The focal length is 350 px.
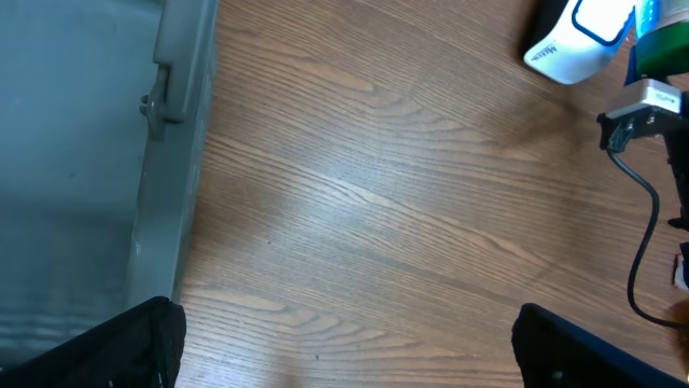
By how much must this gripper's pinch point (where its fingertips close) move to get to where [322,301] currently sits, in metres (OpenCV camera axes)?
(-0.028, 0.095, 0.329)

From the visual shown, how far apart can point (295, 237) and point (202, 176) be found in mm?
125

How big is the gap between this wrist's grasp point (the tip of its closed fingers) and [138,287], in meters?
0.085

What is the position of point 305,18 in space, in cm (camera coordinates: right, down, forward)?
(-4.8, -20.4, 40.4)

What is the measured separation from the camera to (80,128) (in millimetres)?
354

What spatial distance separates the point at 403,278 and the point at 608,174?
346 millimetres

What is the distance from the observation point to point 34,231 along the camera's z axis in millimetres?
349

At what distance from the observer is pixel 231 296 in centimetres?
40.2

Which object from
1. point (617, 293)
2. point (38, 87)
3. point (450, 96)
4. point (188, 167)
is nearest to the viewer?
point (188, 167)

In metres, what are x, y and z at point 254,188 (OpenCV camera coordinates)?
(-0.105, -0.008, 0.401)

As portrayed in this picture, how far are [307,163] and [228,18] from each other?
7.15 inches

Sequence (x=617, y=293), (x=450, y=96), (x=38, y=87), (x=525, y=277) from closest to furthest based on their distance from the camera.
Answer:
(x=38, y=87), (x=450, y=96), (x=525, y=277), (x=617, y=293)

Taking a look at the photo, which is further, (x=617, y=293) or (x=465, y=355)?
(x=617, y=293)

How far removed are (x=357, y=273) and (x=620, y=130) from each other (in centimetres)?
31.6

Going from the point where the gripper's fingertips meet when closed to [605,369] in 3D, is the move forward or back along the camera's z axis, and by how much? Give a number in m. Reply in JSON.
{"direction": "back", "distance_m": 0.031}

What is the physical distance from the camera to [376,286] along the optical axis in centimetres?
43.8

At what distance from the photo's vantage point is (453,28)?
17.46 inches

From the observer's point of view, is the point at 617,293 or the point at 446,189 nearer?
the point at 446,189

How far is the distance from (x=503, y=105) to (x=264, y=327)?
415mm

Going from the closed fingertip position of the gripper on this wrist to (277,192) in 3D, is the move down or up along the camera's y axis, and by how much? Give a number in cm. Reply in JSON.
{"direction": "up", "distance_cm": 3.7}

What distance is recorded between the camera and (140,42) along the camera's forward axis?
362 millimetres

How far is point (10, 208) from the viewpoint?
34.3 centimetres

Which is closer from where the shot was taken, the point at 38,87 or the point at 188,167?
the point at 188,167

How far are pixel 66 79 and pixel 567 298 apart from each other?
2.222 feet

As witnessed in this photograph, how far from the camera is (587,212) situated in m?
0.501

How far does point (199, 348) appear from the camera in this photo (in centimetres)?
39.7

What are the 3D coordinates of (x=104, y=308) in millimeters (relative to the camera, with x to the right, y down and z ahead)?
(-254, 119, 364)
